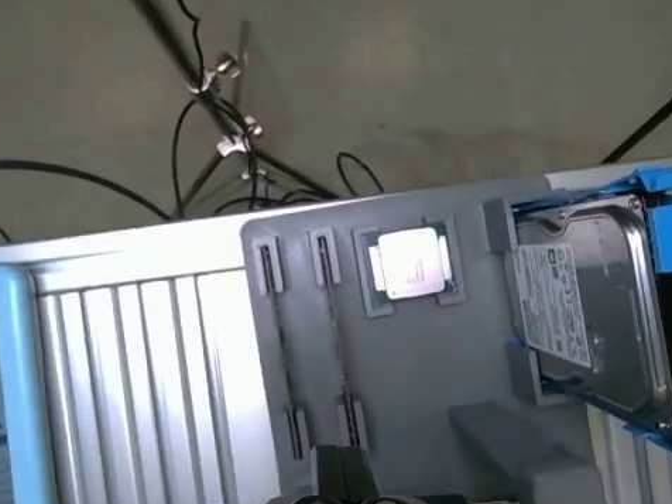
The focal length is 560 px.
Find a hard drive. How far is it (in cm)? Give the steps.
Location: (599, 311)
Endpoints: (594, 201), (632, 422)
Span in pixels = sqrt((632 - 594)^2 + (422 - 201)^2) = 224 px
True span ≈ 9.9 cm
Distance = focal length * true span / span in pixels = 560 * 9.9 / 224 = 24.8 cm
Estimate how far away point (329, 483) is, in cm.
12.5
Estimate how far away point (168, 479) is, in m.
0.372
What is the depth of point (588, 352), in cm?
26.7
